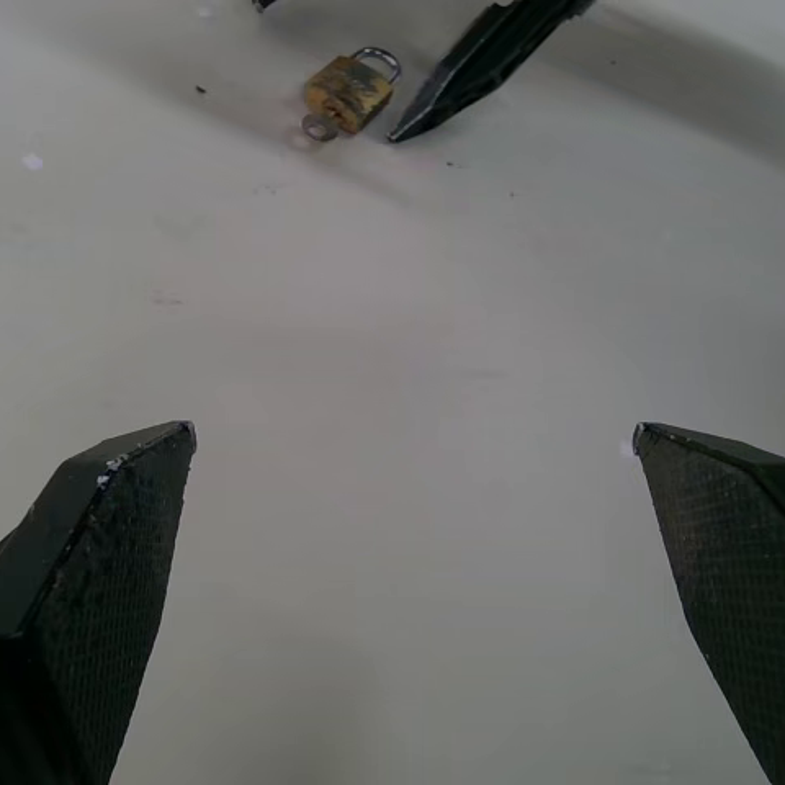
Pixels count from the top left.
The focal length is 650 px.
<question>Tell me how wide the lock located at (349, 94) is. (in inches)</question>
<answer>Approx. 0.9 inches</answer>
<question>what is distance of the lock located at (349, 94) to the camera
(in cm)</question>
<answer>Approx. 20.9 centimetres</answer>
